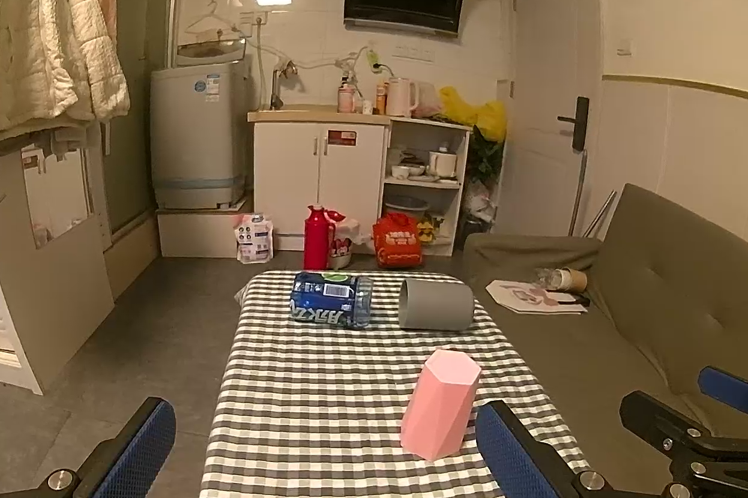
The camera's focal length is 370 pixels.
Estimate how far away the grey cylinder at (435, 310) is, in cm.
52.4
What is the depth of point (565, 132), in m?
1.36
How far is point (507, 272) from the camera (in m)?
1.15
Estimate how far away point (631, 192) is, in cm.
91.0
